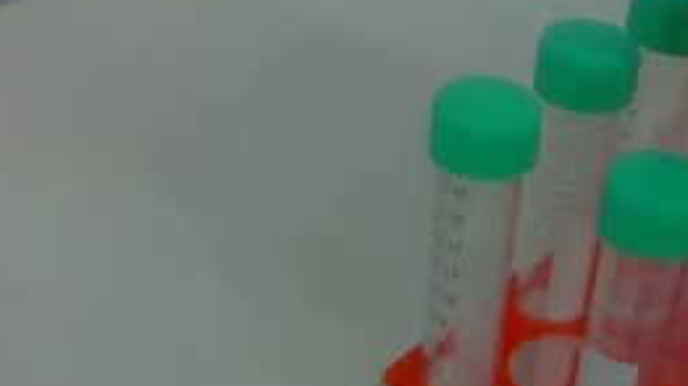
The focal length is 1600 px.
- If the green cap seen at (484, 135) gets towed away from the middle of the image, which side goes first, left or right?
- right
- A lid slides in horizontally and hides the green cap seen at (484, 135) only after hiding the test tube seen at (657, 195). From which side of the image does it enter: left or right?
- right
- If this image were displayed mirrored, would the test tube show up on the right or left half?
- left
